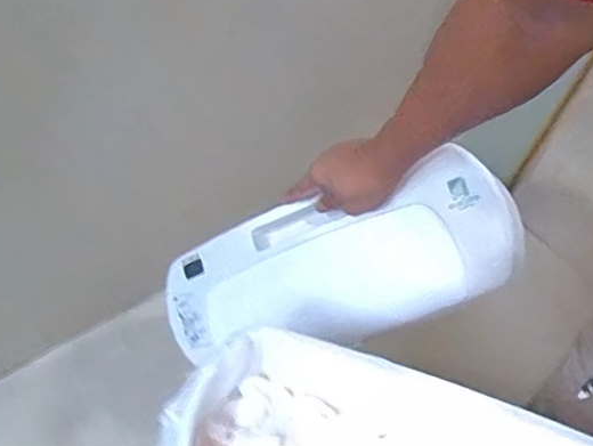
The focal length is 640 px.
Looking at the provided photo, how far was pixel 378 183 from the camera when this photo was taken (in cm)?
62.1

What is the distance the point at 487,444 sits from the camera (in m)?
0.57

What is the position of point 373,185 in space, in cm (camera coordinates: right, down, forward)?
(7.5, -3.7, 63.1)

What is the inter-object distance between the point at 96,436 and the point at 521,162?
32.42 inches

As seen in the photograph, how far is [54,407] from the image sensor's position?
90.4 cm

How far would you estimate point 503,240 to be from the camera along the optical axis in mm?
665

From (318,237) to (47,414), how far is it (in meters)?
0.49

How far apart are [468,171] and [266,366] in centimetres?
29.1

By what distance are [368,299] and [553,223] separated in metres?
0.87

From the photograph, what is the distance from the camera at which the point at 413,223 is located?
680 millimetres

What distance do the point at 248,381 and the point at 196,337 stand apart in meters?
0.24

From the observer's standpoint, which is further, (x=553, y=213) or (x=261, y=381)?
(x=553, y=213)

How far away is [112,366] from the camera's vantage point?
3.123ft

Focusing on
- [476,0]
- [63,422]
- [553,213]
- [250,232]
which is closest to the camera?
[476,0]

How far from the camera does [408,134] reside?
1.870 feet

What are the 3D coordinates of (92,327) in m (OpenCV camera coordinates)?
(-0.302, 0.156, 0.950)

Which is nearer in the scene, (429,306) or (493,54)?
(493,54)

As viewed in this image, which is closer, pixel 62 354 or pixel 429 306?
pixel 429 306

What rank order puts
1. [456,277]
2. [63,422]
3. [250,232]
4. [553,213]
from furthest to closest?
[553,213] → [63,422] → [250,232] → [456,277]

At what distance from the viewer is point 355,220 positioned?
27.36 inches

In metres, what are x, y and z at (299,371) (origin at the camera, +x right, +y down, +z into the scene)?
(0.002, 0.130, 0.564)

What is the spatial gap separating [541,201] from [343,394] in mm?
1007

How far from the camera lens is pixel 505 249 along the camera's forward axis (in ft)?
2.18
